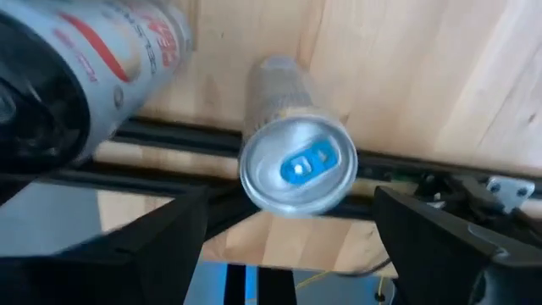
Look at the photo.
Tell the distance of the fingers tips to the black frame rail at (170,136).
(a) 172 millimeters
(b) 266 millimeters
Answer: a
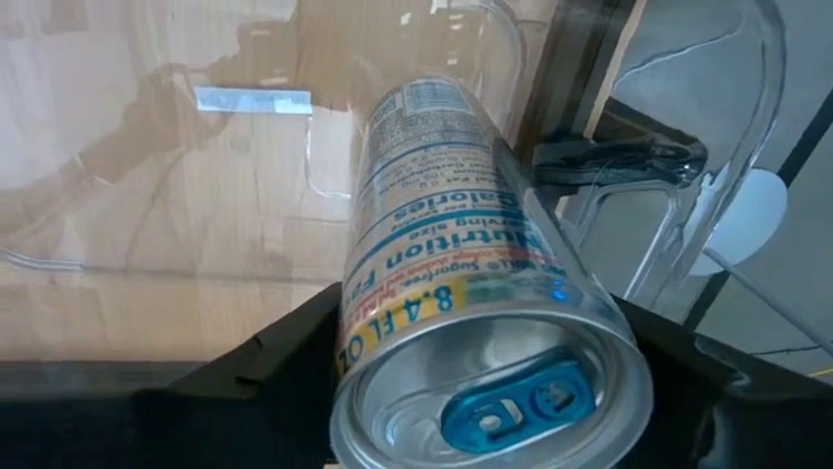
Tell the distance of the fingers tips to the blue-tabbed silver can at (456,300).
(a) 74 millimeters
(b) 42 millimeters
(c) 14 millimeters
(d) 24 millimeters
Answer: b
